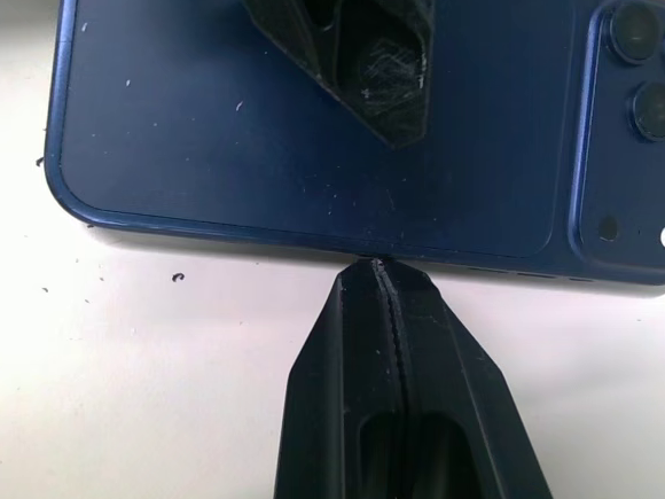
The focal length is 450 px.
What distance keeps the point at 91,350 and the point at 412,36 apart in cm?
9.1

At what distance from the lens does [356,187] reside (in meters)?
0.095

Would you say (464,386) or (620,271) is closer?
(464,386)

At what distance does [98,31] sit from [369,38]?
0.180 ft

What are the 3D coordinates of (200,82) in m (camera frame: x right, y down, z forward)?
(-0.026, -0.033, 0.090)

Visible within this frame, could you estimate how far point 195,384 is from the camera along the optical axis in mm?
103

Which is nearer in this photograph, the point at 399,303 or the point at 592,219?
the point at 399,303

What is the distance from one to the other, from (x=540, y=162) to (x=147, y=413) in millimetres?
110

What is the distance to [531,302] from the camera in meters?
0.124

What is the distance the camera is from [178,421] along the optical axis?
102 millimetres

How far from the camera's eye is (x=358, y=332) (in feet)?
0.220

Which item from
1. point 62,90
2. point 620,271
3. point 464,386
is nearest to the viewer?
point 464,386

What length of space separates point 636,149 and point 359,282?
9.4 centimetres

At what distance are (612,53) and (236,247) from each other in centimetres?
11.0

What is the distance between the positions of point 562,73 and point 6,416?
0.154 meters

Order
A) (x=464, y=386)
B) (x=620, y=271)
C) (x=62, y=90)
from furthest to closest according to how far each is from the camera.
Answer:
(x=620, y=271) > (x=62, y=90) > (x=464, y=386)

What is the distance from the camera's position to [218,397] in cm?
10.4

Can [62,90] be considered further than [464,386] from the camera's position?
Yes

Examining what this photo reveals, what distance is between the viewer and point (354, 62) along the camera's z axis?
69 millimetres

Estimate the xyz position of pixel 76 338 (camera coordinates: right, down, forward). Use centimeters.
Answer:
(-5.6, 2.0, 9.9)

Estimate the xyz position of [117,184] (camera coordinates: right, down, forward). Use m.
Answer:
(-0.041, -0.012, 0.086)

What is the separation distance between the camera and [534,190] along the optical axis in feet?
0.353

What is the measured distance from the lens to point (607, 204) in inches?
4.56
